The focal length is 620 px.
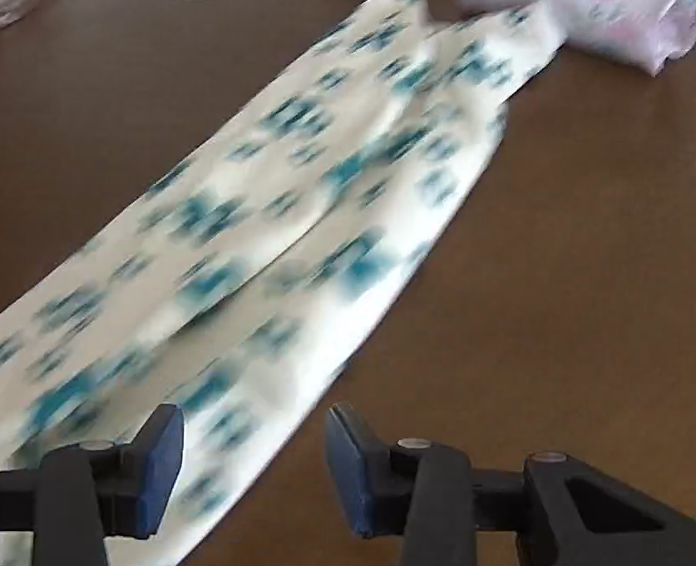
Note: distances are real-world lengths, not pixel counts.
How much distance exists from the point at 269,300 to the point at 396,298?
0.160ft

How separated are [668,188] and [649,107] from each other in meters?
0.070

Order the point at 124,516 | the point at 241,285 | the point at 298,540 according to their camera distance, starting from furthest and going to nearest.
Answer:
1. the point at 241,285
2. the point at 298,540
3. the point at 124,516

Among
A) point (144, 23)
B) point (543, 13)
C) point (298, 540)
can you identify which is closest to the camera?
point (298, 540)

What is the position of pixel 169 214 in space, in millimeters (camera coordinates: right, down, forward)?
(-84, -33, 286)

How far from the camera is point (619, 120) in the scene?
0.306 m

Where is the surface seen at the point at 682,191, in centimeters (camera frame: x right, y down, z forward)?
(16.0, -4.1, 26.4)

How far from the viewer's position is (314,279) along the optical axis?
0.786 ft

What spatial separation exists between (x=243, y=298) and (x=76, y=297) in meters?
0.079

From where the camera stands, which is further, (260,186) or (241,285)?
(260,186)

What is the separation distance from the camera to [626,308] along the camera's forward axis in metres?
0.224

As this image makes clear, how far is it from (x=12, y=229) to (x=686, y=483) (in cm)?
33.4

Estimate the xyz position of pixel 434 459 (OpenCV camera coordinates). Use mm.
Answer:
(14, 27, 94)

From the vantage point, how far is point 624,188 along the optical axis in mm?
268

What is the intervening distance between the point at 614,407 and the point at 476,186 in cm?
12.4

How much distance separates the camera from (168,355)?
0.225 m

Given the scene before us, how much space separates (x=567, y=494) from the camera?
0.080 meters

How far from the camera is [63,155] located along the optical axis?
0.349m

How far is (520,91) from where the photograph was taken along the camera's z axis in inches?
13.07

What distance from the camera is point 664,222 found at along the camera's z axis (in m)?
0.251

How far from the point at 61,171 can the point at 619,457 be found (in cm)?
32.3

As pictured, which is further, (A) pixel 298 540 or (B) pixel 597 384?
(B) pixel 597 384

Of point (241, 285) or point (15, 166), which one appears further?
point (15, 166)
